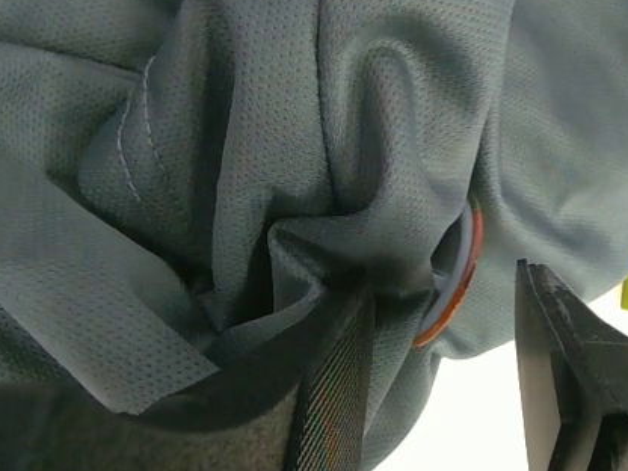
Question: how much deeper in the frame is pixel (3, 58) than pixel (298, 61)
No need to be exact.
Answer: 3 centimeters

Question: how much deeper in the frame is pixel (421, 450) than pixel (468, 237)
No need to be exact.
Answer: 8 centimeters

Question: how much deeper in the frame is pixel (129, 58) than pixel (261, 195)
No need to be exact.
Answer: 4 centimeters

Question: Distance of pixel (187, 234) from camera < 6 centimeters?
Answer: no

Question: What's the range from the camera to the brooch near (453, 284)? No need to be exact.
Answer: 14 centimeters

